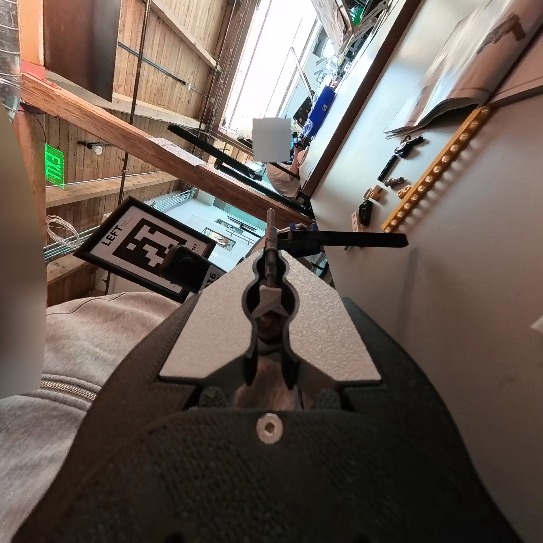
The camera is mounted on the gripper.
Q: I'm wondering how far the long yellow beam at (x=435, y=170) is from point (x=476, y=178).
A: Close to 4.1 cm.
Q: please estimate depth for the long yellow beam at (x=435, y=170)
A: Close to 17.7 cm.
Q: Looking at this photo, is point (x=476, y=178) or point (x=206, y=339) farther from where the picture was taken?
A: That's point (x=476, y=178).
